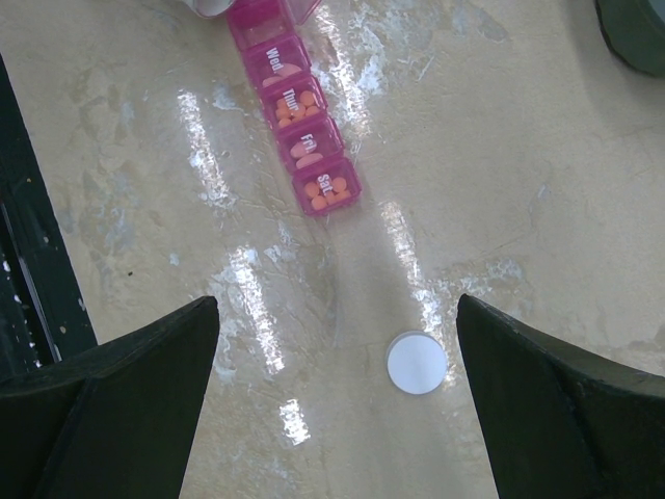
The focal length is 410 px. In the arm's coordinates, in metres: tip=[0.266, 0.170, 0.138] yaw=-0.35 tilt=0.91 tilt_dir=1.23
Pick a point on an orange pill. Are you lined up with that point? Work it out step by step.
Orange pill: at (338, 182)
Where the gripper would land if lowered straight down: (342, 289)
Gap right in the picture ≈ -0.002 m
Gap up in the picture ≈ 0.069 m
Picture right, in the arm's axes = (cos(yaw), sin(yaw)) = (cos(-0.35), sin(-0.35)) = (0.939, -0.343)
Picture up, in the arm's axes = (-sin(yaw), cos(yaw)) = (0.343, 0.939)
Move = gap right × picture right + gap up × picture up = -0.002 × (0.939, -0.343) + 0.069 × (0.343, 0.939) = (0.022, 0.065) m
Target = tip + move = (0.266, 0.170) + (0.022, 0.065) = (0.288, 0.235) m
Distance to move = √(0.022² + 0.065²) = 0.069 m
Lined up (within 0.02 m)? 0.069 ≥ 0.02, so no
